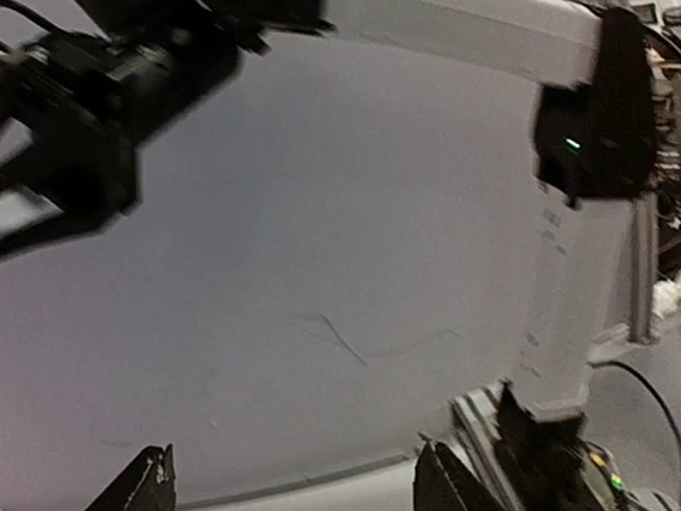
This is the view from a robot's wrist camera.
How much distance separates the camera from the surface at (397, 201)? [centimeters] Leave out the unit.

51.7

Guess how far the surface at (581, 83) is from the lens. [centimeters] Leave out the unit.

27.0

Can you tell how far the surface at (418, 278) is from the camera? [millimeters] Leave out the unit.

551

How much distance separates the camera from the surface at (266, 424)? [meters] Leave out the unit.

0.587

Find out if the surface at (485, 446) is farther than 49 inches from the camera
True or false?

false

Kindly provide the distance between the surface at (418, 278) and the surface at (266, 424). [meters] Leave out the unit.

0.265

